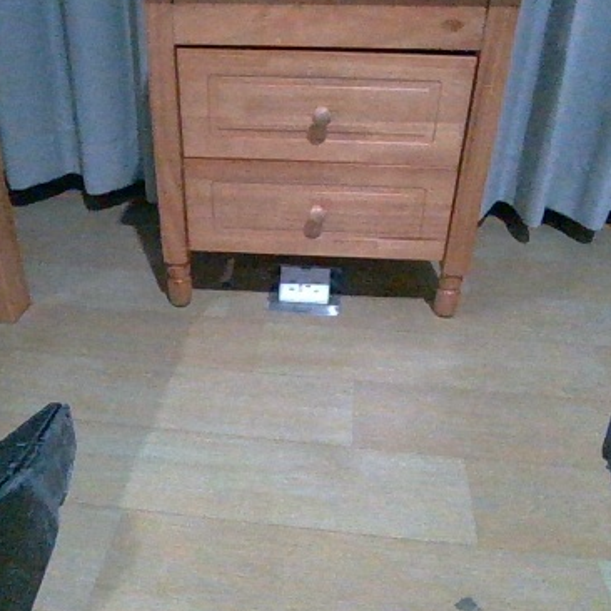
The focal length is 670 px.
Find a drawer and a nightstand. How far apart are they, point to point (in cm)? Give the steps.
Drawer: pixel (252, 104), depth ≈ 85.9 cm
Nightstand: pixel (328, 84), depth ≈ 84.0 cm
Gap across the image ≈ 9.7 cm
Depth gap = 85.9 - 84.0 = 1.9 cm
Straight-line distance = √(gap across the image² + depth gap²) = √(9.7² + 1.9²) = 9.9 cm
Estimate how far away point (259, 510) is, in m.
0.72
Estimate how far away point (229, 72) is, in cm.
84.3
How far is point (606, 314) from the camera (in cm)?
104.6
